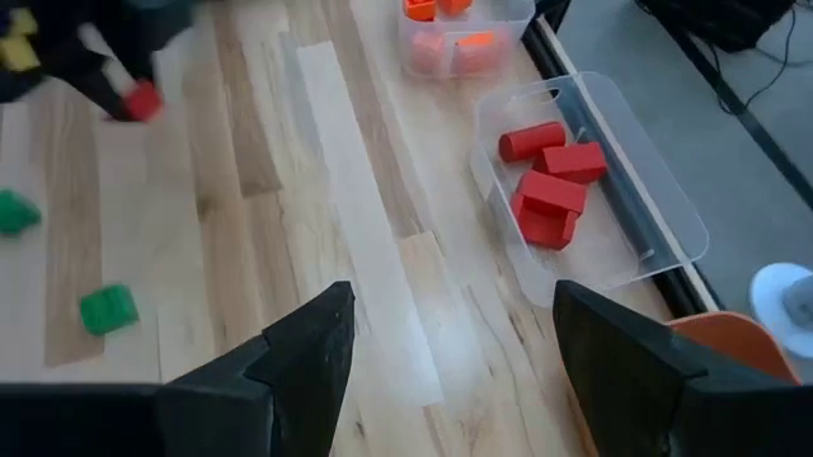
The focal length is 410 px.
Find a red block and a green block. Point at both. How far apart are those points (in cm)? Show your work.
Red block: pixel (572, 163), depth ≈ 40.1 cm
Green block: pixel (108, 311), depth ≈ 33.5 cm
Offset in the image plane ≈ 42.7 cm
Depth offset = 40.1 - 33.5 = 6.6 cm
Total distance = √(offset in the image plane² + depth offset²) = √(42.7² + 6.6²) = 43.2 cm
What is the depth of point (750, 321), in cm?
29.9
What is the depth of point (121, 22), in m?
0.300
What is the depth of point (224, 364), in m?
0.065
